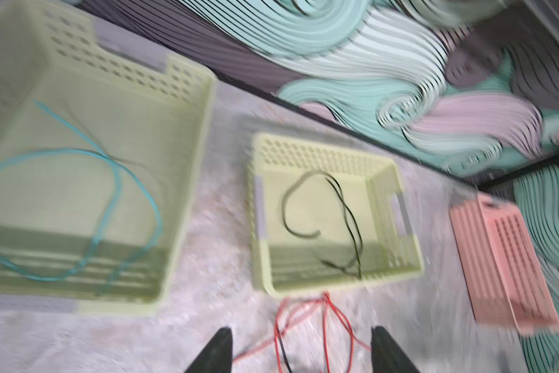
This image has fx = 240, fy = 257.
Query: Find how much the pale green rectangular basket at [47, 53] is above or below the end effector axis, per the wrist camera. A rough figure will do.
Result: Up by 11 centimetres.
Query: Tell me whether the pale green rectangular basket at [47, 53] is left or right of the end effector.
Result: Left.
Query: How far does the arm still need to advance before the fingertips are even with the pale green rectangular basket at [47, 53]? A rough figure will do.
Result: 28 centimetres.
